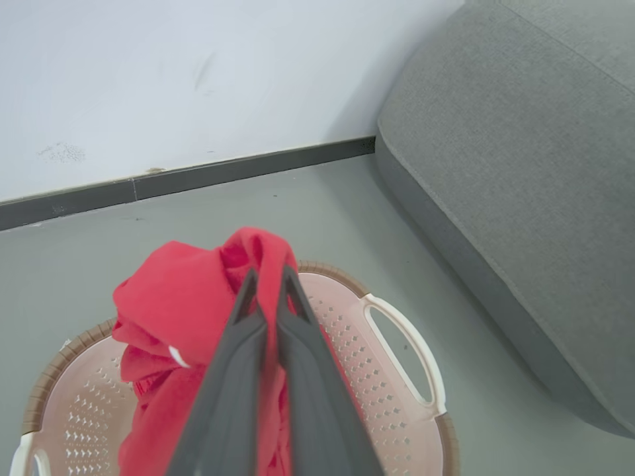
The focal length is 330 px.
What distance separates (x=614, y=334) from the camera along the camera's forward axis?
352mm

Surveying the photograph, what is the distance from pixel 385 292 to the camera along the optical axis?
20.07 inches

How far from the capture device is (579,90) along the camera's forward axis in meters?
0.33

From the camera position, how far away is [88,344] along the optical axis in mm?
216

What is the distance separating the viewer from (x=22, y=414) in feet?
0.94

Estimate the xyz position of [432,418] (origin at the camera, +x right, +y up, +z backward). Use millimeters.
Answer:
(91, -146, -275)

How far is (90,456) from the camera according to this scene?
0.24 m

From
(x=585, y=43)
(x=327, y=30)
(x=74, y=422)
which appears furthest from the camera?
(x=327, y=30)

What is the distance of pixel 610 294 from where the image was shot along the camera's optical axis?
34.5 centimetres

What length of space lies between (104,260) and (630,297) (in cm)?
58.1

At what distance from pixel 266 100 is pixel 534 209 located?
1.158ft

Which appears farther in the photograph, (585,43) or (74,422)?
(585,43)

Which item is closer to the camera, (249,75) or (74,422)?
(74,422)

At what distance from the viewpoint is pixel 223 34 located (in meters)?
0.34

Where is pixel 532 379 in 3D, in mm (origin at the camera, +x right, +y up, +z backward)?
(309, -205, -506)

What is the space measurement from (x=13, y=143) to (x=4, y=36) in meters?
0.12

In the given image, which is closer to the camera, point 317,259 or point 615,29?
point 615,29

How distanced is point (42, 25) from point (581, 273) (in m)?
0.57

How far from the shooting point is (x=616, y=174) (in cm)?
32.0

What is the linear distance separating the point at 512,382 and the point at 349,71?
506 mm

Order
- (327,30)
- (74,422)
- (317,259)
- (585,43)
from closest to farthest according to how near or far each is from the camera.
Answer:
(74,422)
(585,43)
(327,30)
(317,259)

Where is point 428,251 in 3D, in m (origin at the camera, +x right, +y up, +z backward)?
(0.187, -0.023, -0.583)

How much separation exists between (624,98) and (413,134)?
223mm
